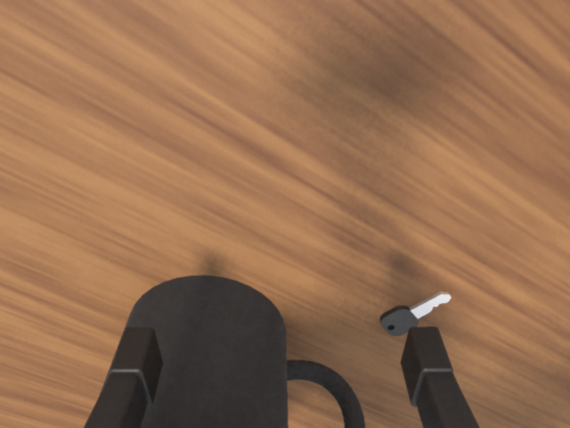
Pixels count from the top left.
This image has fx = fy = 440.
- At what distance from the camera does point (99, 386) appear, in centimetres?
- 27.0 centimeters.
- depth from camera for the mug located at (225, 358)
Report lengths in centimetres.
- 18.4 centimeters.
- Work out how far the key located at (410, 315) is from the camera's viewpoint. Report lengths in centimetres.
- 23.7 centimeters.
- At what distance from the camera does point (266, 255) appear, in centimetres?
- 21.7 centimeters.
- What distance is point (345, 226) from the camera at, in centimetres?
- 20.8 centimeters.
